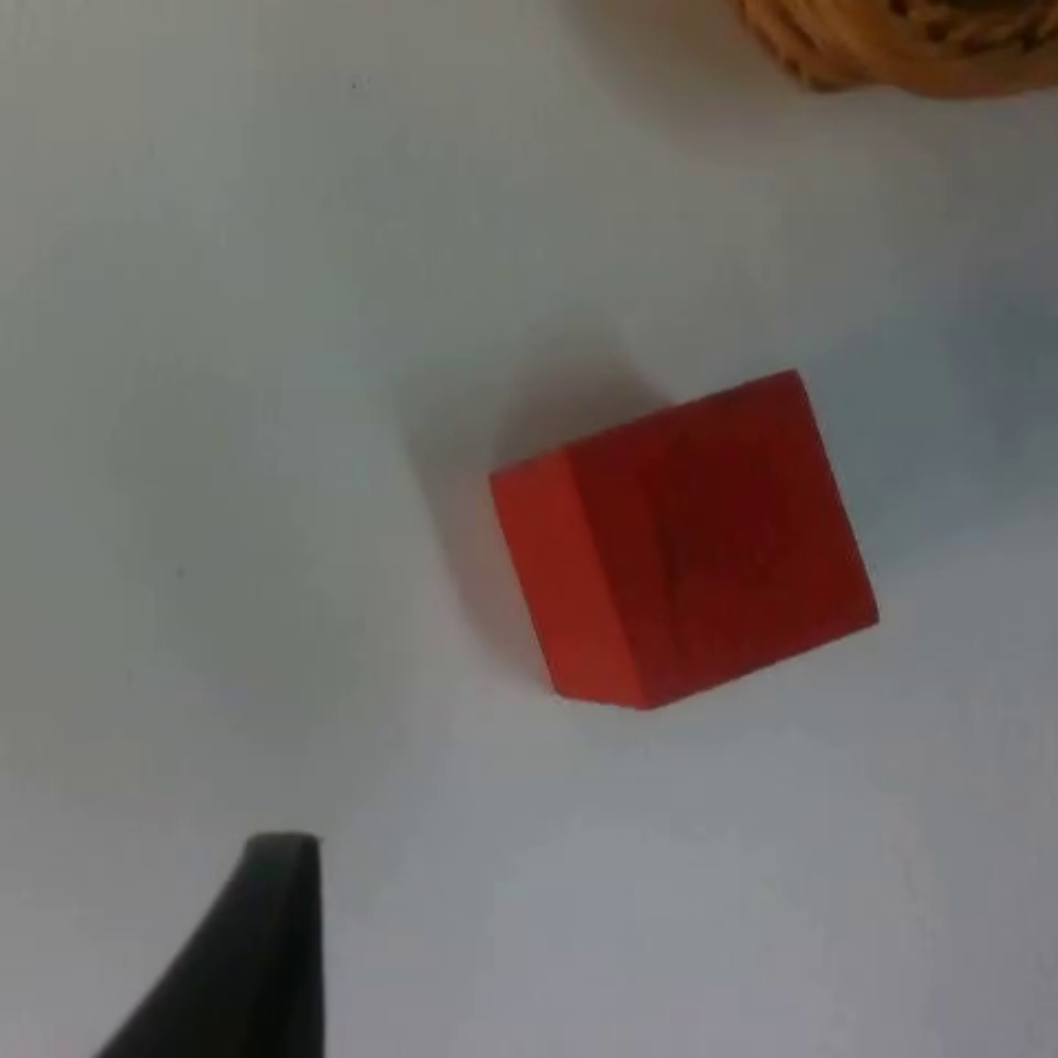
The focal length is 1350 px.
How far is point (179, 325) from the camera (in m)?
0.278
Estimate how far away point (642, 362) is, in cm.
29.6
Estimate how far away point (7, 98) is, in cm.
27.5
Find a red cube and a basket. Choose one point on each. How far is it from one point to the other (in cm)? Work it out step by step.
Red cube: at (684, 545), depth ≈ 24.0 cm
Basket: at (953, 49), depth ≈ 24.1 cm
Difference in the image plane ≈ 9.9 cm
Depth difference = 24.1 - 24.0 = 0.1 cm
Distance = √(difference in the image plane² + depth difference²) = √(9.9² + 0.1²) = 9.9 cm
